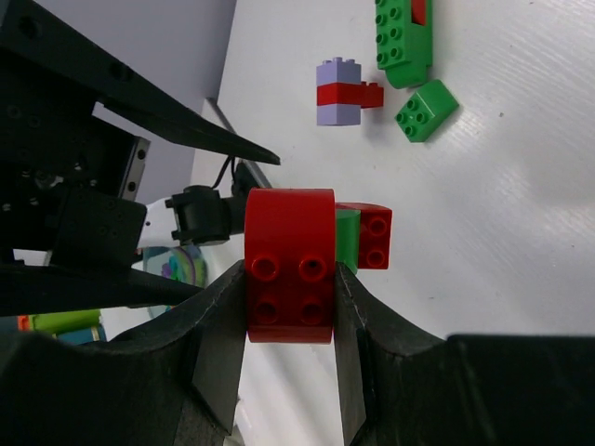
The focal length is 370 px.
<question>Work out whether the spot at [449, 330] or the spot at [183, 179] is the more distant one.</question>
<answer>spot at [183, 179]</answer>
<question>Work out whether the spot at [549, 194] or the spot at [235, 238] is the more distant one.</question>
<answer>spot at [235, 238]</answer>
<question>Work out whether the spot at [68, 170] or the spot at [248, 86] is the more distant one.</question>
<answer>spot at [248, 86]</answer>
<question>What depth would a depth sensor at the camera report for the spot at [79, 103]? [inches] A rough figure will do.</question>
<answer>6</answer>
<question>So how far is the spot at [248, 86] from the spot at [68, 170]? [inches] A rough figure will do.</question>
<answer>19</answer>
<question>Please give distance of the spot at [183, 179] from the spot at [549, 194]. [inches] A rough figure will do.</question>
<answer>30</answer>
